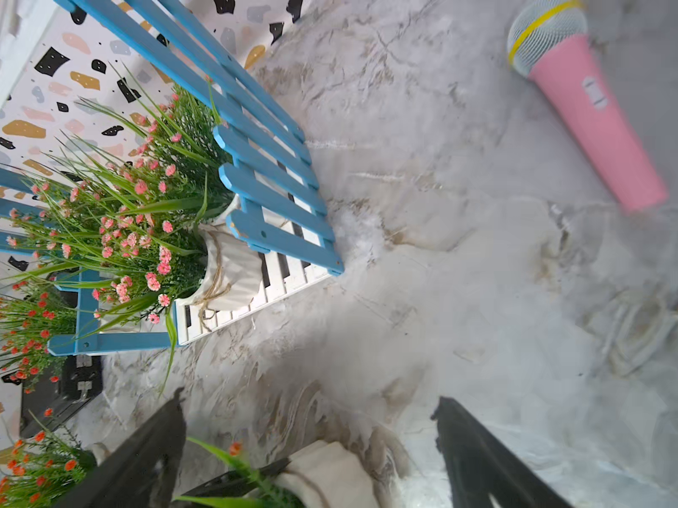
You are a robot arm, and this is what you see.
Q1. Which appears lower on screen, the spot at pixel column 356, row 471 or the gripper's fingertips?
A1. the spot at pixel column 356, row 471

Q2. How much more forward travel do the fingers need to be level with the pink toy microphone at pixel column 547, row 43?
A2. 20.7 cm

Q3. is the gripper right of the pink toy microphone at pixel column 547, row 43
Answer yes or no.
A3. no

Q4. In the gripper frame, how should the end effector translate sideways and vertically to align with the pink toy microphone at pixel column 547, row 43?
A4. 18.4 cm to the right, 12.5 cm up

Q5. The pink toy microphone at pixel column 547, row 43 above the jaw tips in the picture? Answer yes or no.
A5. yes

